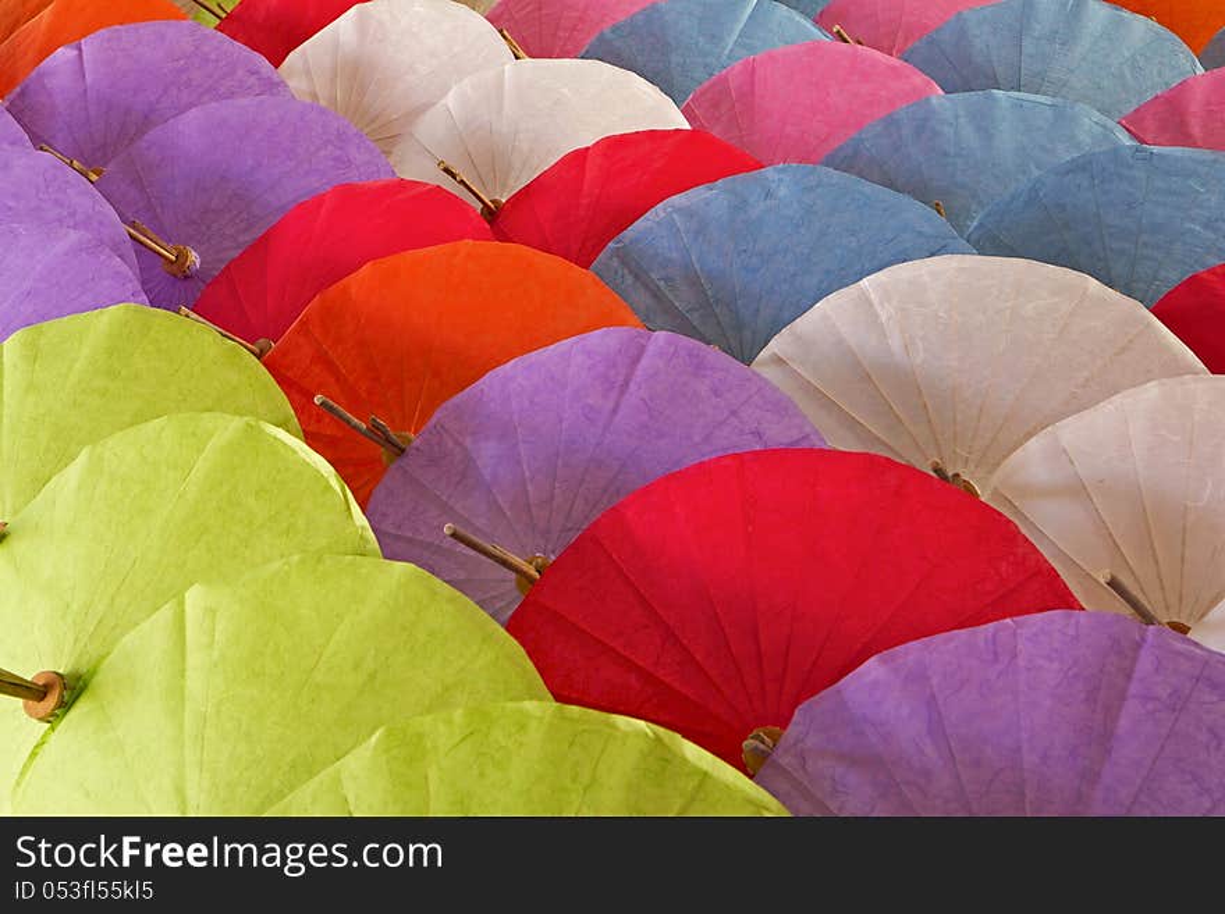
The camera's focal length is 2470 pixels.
Prompt: Between the orange umbrella at (426, 341) and the umbrella at (767, 587), what's the distance? Reply in plain English.
Response: 1.0 meters or so.

Prompt: What depth would a depth sensor at the camera report for the orange umbrella at (426, 341)? Reply in plain English.
Response: The orange umbrella at (426, 341) sits about 4.7 meters away.

Prompt: Distance of the green umbrella at (266, 686) relative to the white umbrella at (966, 359)? Reply in plain English.
Response: Looks like 1.7 meters.

Prompt: Checking: how far is the green umbrella at (266, 686) from my camera right now? Reply in plain English.
Response: The green umbrella at (266, 686) sits about 3.5 meters away.

Prompt: Depth of the white umbrella at (966, 359) from the viewer? Reply in plain English.
Response: Around 4.6 meters.

Prompt: I'd like to know which is nearer the camera: the spot at (808, 476) or the spot at (478, 258). Reply in plain English.
Response: Pretty sure it's the spot at (808, 476).

